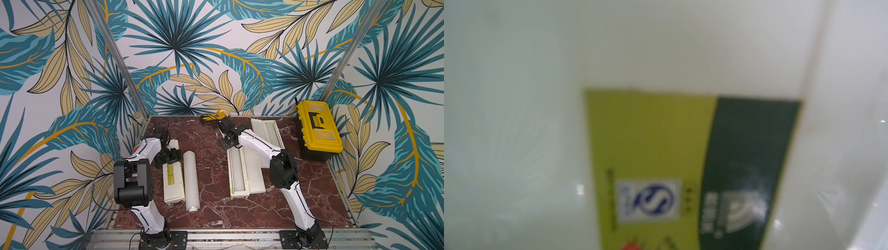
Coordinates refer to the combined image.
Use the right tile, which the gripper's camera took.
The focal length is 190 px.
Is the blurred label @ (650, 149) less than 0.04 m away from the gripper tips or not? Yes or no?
no
